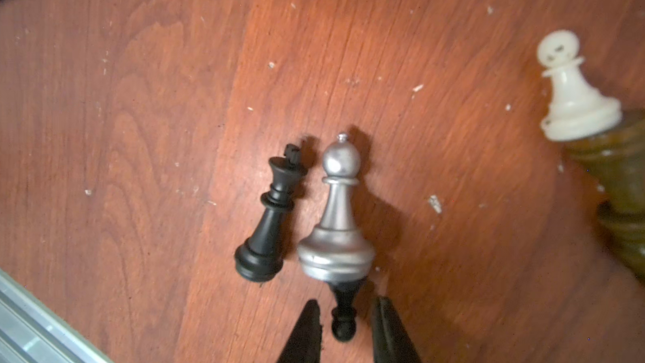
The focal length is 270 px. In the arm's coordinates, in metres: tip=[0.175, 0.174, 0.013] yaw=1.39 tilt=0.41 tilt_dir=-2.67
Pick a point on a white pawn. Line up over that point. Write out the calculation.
White pawn: pixel (583, 112)
Going straight down, the gripper lands at: (353, 317)
Error right in the picture ≈ 0.058 m
Error up in the picture ≈ 0.066 m
Picture right, in the arm's axes = (cos(yaw), sin(yaw)) = (cos(1.39), sin(1.39)) = (0.180, 0.984)
Picture up, in the arm's axes = (-sin(yaw), cos(yaw)) = (-0.984, 0.180)
Move = error right × picture right + error up × picture up = 0.058 × (0.180, 0.984) + 0.066 × (-0.984, 0.180) = (-0.055, 0.069) m
Target = tip + move = (0.175, 0.174) + (-0.055, 0.069) = (0.120, 0.243) m
Distance to move = √((-0.055)² + 0.069²) = 0.088 m
Lined up already (within 0.02 m)? 0.088 ≥ 0.02, so no
